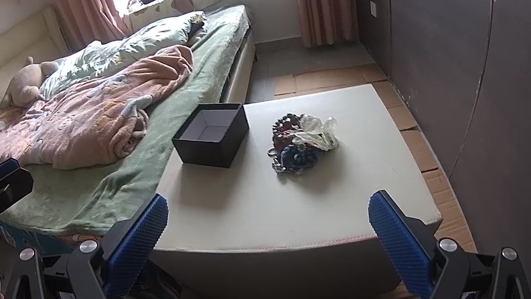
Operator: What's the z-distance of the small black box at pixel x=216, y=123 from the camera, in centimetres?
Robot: About 54.6 centimetres from the camera.
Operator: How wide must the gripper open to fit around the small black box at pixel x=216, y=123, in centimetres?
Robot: Probably around 13.0 centimetres.
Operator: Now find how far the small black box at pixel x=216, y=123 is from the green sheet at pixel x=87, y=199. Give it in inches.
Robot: I get 13.7 inches.
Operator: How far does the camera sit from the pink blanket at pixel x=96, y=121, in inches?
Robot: Around 21.2 inches.
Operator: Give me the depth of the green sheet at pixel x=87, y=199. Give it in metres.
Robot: Its depth is about 0.435 metres.
